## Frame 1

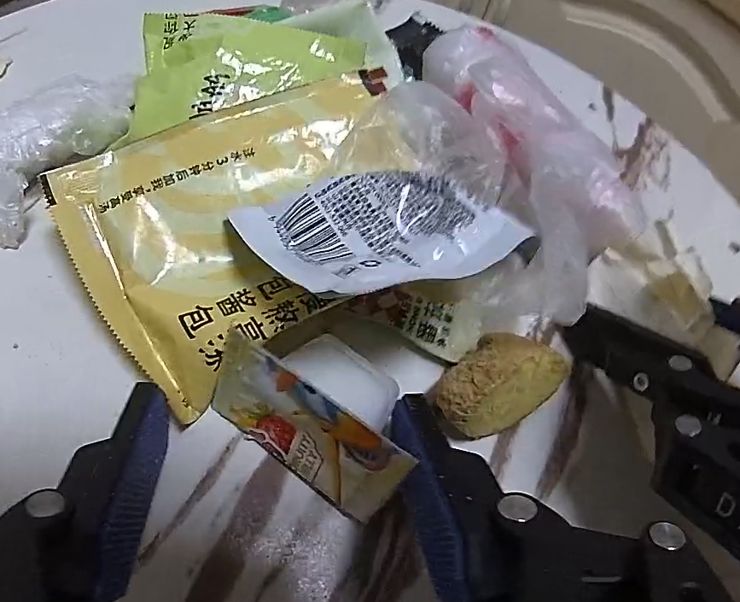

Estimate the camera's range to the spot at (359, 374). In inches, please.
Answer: Around 6.0 inches
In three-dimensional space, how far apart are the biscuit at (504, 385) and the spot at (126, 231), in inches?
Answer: Around 4.5 inches
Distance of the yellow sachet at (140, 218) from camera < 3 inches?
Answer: No
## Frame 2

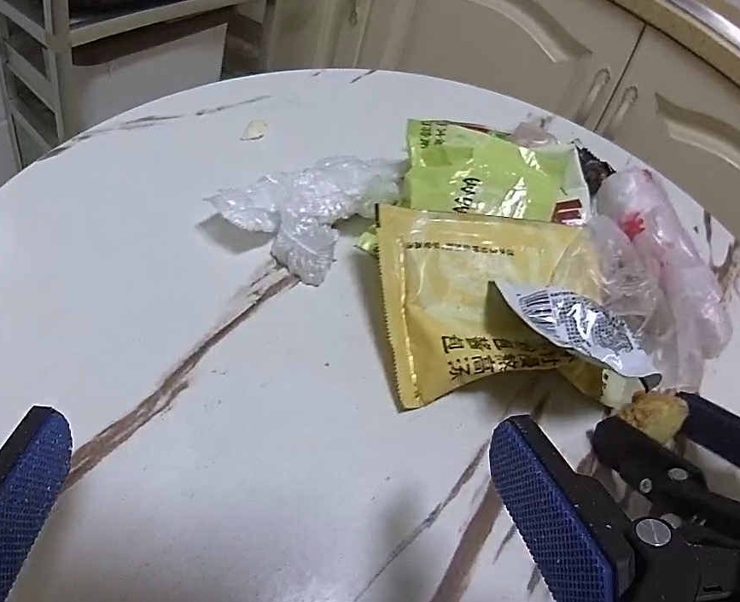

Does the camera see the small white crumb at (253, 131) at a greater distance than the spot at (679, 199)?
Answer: No
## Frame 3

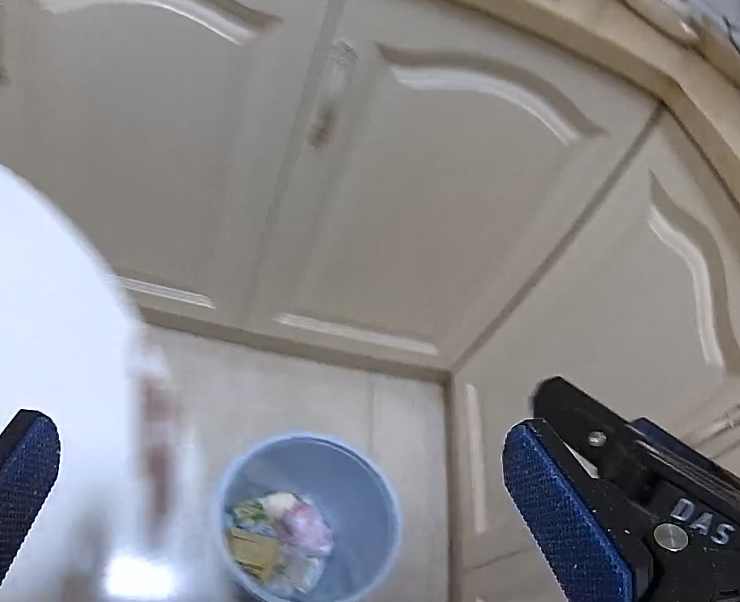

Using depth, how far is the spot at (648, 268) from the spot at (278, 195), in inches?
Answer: Around 19.7 inches
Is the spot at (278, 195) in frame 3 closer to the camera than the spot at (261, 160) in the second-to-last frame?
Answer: No
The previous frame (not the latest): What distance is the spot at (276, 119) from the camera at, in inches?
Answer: Around 11.9 inches
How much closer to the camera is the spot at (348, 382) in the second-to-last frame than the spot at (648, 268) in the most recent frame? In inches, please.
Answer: 16.3 inches
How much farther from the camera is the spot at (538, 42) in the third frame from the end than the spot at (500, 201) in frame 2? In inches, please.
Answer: 14.7 inches
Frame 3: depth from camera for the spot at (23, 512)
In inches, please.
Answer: Around 3.2 inches
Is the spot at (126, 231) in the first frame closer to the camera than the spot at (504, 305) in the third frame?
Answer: Yes
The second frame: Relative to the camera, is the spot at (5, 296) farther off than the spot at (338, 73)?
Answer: No
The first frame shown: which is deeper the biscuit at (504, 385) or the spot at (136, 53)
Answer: The spot at (136, 53)
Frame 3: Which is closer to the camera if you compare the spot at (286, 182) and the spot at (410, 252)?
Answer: The spot at (286, 182)
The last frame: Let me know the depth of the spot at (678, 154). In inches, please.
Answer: Around 22.4 inches
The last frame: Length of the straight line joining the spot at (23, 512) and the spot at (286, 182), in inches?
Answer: Around 25.5 inches
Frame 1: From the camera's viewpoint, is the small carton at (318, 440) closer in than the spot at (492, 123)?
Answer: Yes
